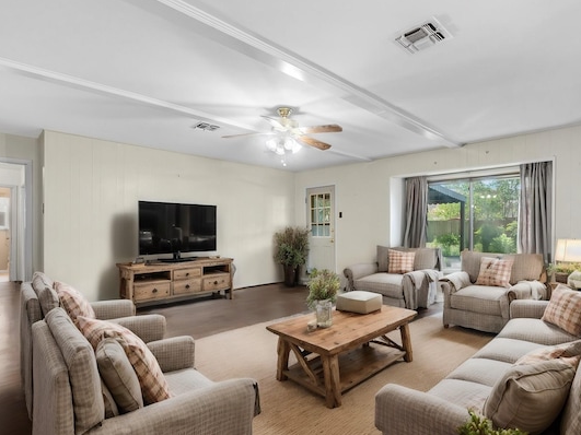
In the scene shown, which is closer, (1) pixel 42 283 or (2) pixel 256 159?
(1) pixel 42 283

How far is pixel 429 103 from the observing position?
335 centimetres

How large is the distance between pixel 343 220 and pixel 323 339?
14.2 ft

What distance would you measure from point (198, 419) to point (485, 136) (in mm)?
4851

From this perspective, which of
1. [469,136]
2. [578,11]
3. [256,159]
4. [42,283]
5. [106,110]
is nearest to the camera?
[578,11]

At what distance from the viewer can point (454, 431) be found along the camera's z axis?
1283mm

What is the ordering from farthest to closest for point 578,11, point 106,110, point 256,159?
1. point 256,159
2. point 106,110
3. point 578,11

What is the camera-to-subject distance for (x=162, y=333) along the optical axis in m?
2.43

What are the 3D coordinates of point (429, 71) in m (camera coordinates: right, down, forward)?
(1.10, -1.16, 2.65)

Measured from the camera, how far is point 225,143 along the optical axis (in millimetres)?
5030

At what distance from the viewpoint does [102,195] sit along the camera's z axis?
15.9 ft

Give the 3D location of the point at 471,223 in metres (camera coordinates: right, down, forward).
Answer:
(2.93, 0.10, 5.40)

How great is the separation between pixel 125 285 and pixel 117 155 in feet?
6.35

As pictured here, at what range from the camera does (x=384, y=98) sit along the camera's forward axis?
323 centimetres

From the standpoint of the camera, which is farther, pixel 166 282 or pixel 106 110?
pixel 166 282

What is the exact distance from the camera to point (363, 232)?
20.7 feet

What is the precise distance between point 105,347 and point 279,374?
5.65ft

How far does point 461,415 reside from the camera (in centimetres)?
131

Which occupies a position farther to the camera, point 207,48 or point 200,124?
point 200,124

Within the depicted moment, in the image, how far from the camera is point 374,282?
494 centimetres

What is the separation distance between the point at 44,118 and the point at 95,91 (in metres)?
1.47

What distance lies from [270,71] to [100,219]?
3.60m

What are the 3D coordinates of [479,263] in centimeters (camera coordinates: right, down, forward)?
(261, 64, 457)
